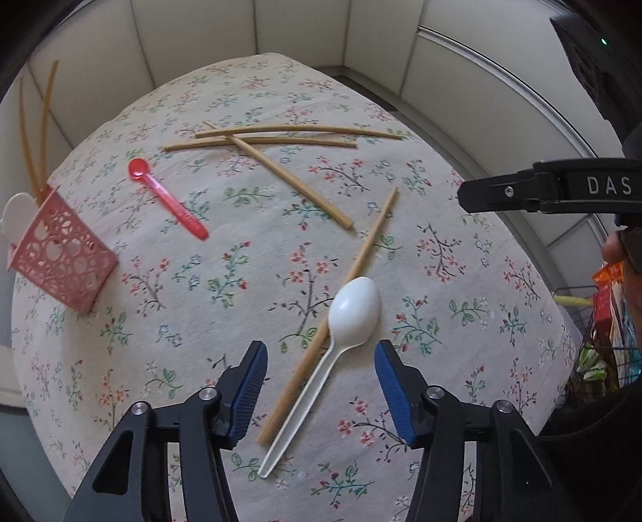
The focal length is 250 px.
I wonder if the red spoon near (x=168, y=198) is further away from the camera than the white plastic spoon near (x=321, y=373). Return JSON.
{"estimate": true}
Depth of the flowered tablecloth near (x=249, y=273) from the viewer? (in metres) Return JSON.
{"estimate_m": 0.181}
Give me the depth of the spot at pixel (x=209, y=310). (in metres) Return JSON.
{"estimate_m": 0.169}
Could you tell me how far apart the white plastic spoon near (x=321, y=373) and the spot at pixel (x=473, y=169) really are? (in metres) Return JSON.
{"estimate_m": 0.846}
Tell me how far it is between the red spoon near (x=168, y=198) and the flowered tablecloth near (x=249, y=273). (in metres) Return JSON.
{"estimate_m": 0.125}
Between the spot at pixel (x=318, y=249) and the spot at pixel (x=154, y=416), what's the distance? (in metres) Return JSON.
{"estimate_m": 0.159}
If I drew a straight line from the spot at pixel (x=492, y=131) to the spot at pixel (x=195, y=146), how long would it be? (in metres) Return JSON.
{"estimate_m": 0.753}
